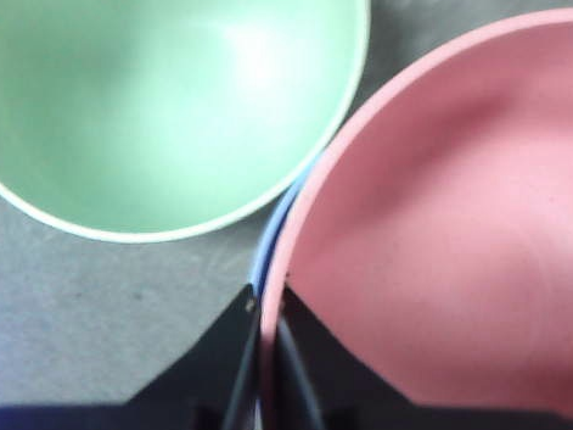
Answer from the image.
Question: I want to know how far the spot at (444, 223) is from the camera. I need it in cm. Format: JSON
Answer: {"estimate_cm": 17.8}

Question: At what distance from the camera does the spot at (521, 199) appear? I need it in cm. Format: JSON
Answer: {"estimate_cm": 17.7}

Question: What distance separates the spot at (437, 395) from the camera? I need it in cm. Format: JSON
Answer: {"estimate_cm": 17.2}

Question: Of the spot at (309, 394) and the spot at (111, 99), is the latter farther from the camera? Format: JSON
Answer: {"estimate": true}

